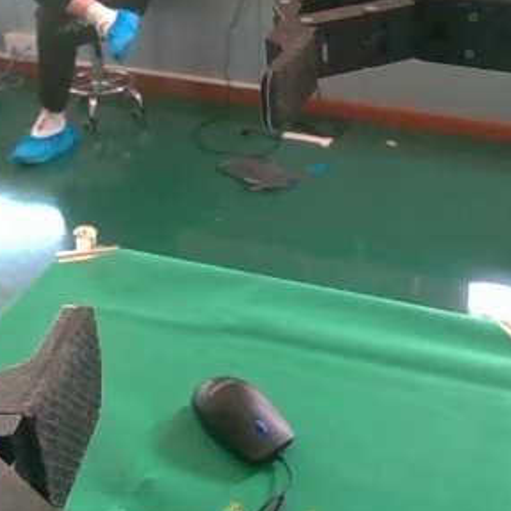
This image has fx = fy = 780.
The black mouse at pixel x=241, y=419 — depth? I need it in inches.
~26.6 inches
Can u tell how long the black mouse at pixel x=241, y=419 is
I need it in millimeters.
~93 millimeters
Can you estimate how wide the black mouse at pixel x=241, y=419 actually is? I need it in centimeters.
~5.6 centimeters
